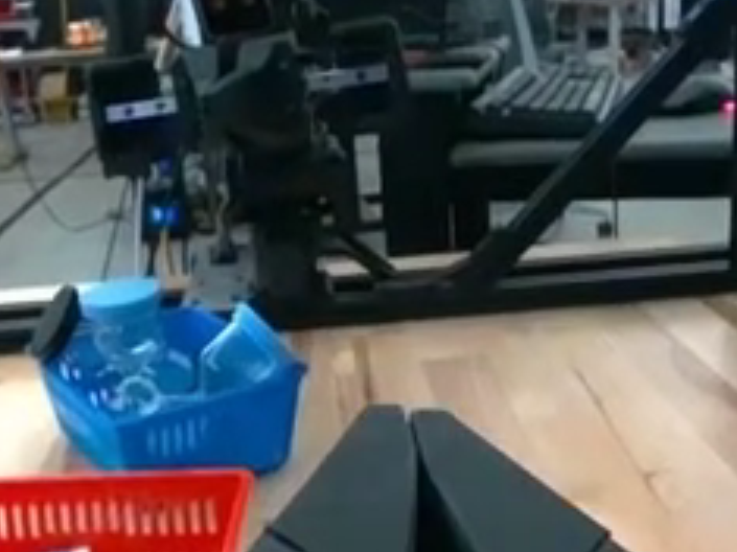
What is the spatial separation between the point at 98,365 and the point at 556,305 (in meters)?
0.363

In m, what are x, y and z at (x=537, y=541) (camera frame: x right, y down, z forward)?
(0.012, 0.019, 0.075)

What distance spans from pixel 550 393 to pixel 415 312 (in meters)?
0.167

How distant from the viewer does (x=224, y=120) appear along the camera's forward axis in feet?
1.856

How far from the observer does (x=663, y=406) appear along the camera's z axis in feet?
2.004

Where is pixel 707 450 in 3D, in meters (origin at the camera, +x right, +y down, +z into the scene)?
(0.182, 0.094, 0.558)

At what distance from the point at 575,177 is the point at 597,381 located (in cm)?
17.7

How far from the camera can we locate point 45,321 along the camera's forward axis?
1.870 feet

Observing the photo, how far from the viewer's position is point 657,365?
66.7cm

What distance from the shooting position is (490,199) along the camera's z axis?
3.520 ft

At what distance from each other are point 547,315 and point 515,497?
0.694 metres

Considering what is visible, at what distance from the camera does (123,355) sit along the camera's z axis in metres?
0.571

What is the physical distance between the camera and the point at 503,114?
1092 millimetres

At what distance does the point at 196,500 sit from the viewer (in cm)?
45.8

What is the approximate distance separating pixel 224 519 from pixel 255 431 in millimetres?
97

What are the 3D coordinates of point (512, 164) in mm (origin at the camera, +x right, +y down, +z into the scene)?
(145, -114, 1048)

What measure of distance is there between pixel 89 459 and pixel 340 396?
0.161 metres

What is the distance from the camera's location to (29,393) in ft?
2.206
